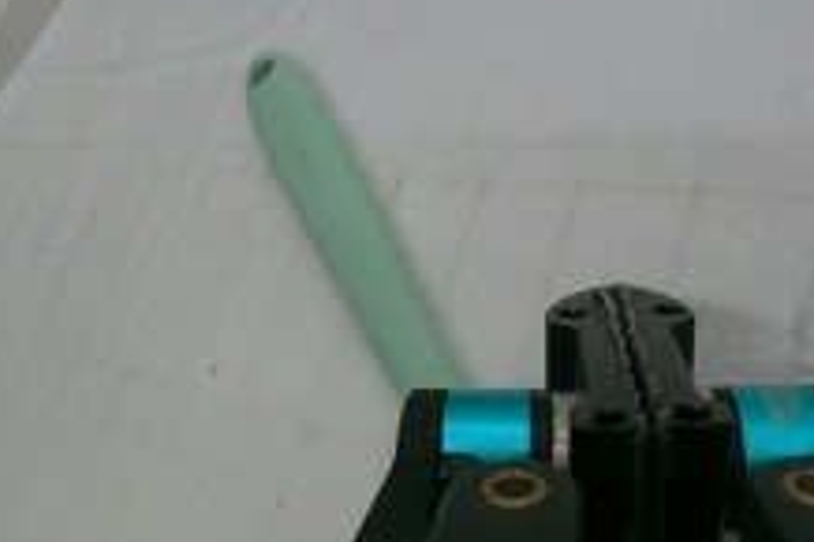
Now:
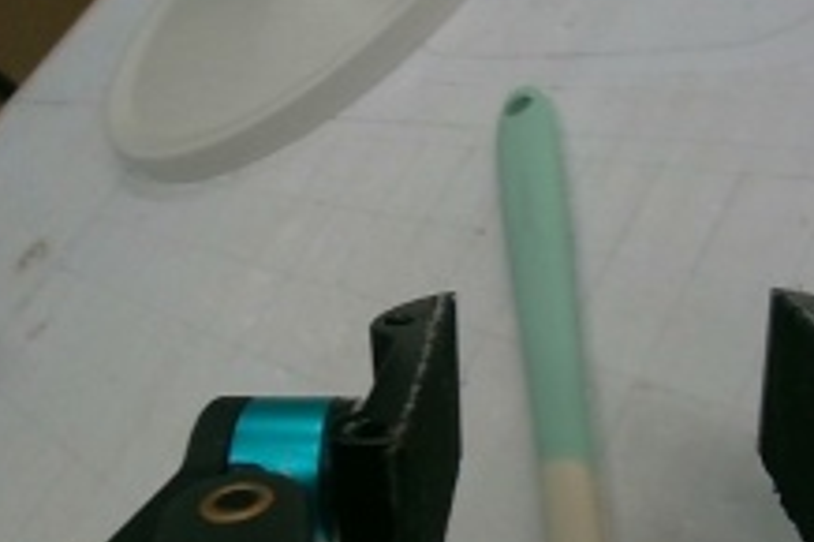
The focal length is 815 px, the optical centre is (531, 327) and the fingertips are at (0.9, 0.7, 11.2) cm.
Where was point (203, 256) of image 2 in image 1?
out of view
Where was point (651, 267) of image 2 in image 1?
[144, 268]
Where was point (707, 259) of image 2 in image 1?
[178, 256]
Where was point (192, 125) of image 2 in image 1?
out of view
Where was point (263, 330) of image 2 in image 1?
out of view
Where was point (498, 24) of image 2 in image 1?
[75, 35]
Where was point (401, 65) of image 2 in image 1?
[4, 84]
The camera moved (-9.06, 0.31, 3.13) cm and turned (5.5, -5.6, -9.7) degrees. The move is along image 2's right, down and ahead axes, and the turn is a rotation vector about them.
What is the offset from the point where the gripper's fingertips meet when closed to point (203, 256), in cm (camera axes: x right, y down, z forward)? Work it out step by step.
In image 1: out of view, so can't triangulate
Depth by eye ≈ 25.4 cm
Right of the camera = (x − centre x) × depth / focal length = (203 − 531) × 25.4 / 815 = -10.2 cm
Down from the camera = (y − centre y) × depth / focal length = (256 − 327) × 25.4 / 815 = -2.2 cm
Offset = (right, down, depth) − fingertips = (-10.2, -2.2, 25.4) − (0.9, 0.7, 11.2) = (-11.1, -2.9, 14.2) cm
Between the fingers? no
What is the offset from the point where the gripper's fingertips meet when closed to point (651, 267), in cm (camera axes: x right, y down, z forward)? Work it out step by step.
In image 1: (144, 268)
Lens distortion: small
Corrected for the turn = (144, 268) rotated by (-5.5, 5.6, 9.7) degrees = (247, 292)
Parallax in x = 247 − 651 = -404 px
Pixels from centre = 247 − 531 = -284 px
Depth = (focal length × move right − pixels from centre × move ahead) / parallax = (815 × (-9.06) − (-284) × 3.13) / (-404) = (-7383.9 − (-888.92)) / (-404) = -6494.98 / (-404) = 16.1 cm
Right of the camera = (x − centre x) × depth / focal length = (651 − 531) × 16.1 / 815 = 2.4 cm
Down from the camera = (y − centre y) × depth / focal length = (267 − 327) × 16.1 / 815 = -1.2 cm
Offset = (right, down, depth) − fingertips = (2.4, -1.2, 16.1) − (0.9, 0.7, 11.2) = (1.5, -1.9, 4.9) cm
Between the fingers? no
